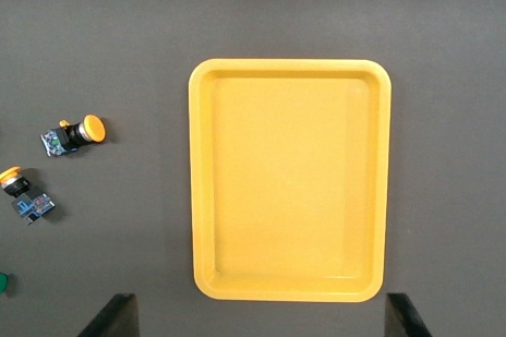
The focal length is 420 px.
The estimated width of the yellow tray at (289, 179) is 269mm.
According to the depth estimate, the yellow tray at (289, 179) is 599mm from the camera.
